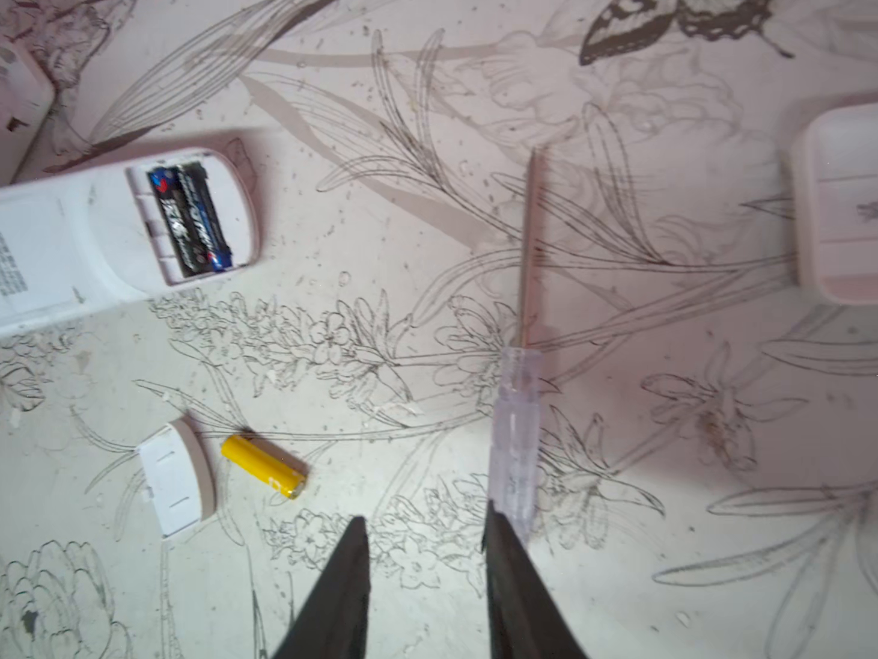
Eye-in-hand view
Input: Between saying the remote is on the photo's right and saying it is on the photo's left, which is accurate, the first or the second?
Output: the second
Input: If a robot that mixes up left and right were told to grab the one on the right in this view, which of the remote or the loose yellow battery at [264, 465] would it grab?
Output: the remote
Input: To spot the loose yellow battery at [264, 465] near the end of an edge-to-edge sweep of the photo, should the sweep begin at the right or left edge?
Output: right
